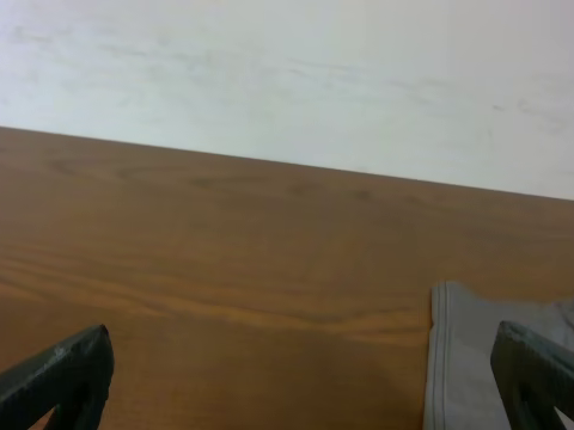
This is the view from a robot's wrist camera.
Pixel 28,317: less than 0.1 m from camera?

No.

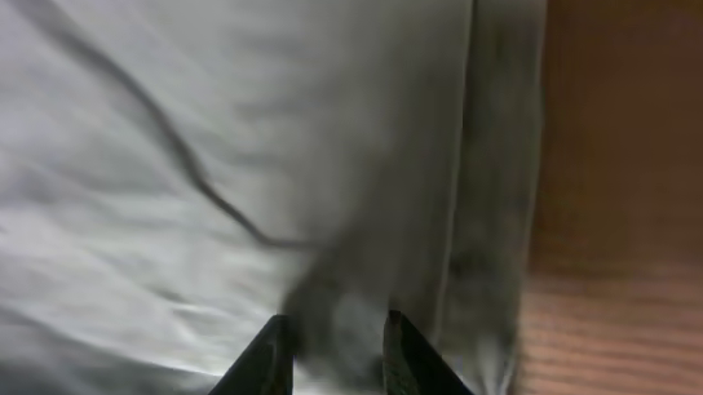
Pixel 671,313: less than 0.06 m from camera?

No.

